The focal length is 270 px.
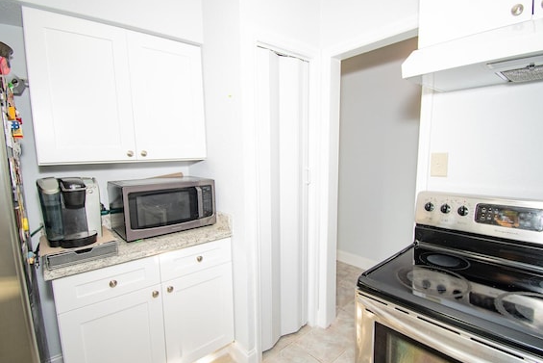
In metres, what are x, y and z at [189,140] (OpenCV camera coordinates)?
(-0.55, -0.28, 1.84)

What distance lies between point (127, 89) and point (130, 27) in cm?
35

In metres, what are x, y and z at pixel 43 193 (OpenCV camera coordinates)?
(-1.06, 0.05, 1.28)

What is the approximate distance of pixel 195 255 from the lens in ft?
5.25

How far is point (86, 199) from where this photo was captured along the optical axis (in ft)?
4.58

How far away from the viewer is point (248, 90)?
5.11 feet

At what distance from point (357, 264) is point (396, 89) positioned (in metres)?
1.96

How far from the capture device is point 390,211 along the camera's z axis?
9.25ft

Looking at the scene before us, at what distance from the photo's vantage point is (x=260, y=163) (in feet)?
5.51

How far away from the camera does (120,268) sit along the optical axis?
1368mm

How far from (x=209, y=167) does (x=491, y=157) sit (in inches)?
63.3

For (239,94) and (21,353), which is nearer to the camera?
(21,353)

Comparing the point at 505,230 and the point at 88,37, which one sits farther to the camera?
the point at 88,37

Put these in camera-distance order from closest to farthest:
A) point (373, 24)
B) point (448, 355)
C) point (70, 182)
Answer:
point (448, 355), point (70, 182), point (373, 24)

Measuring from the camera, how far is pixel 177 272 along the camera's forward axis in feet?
5.04

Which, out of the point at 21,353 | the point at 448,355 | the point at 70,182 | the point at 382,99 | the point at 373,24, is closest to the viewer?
the point at 448,355

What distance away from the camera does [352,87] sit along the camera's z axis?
10.0 feet

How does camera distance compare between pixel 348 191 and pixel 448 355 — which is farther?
pixel 348 191

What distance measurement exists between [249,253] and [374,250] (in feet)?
6.15

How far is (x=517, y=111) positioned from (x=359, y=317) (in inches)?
43.0

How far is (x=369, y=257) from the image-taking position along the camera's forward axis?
304 centimetres

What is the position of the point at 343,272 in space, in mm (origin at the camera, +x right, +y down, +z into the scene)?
(822, 1029, 3047)

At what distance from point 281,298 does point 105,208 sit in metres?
1.35
